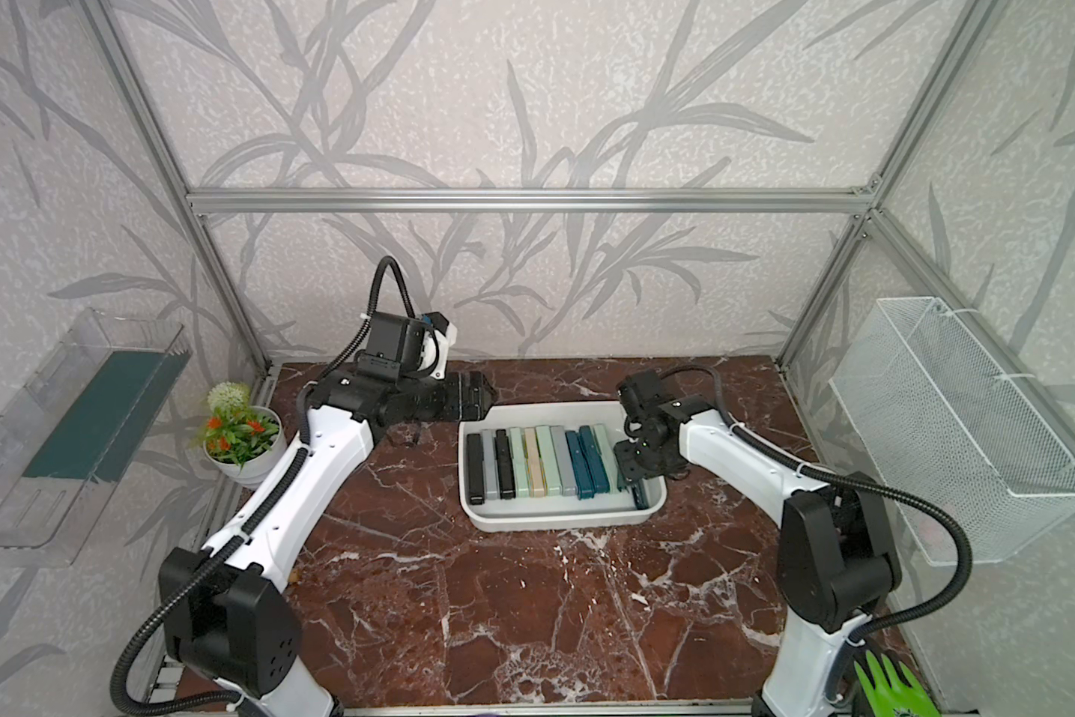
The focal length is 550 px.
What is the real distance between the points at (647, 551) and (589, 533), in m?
0.101
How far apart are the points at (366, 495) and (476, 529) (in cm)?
22.3
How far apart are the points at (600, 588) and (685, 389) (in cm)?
49.4
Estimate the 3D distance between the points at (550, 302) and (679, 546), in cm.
54.7
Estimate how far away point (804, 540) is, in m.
0.500
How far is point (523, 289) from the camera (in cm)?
113.1
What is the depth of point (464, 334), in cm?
122.0
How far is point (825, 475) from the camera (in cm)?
54.0
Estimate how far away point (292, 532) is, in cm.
47.8
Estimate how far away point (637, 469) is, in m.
0.862
